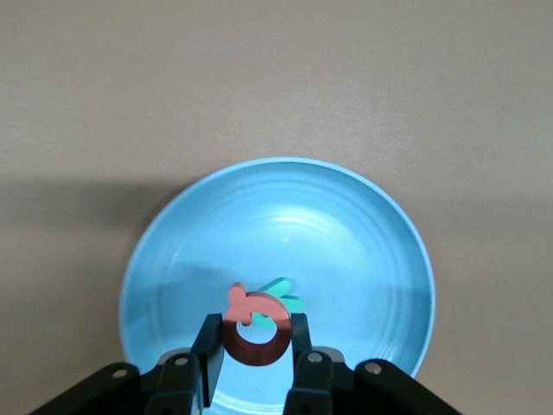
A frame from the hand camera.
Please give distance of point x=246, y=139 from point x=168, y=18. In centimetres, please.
8.6 centimetres
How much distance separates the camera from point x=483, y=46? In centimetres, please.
22.4 centimetres
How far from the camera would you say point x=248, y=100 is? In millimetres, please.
212 millimetres
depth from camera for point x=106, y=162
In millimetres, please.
206 millimetres
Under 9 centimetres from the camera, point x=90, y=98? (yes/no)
no
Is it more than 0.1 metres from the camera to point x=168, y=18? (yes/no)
yes
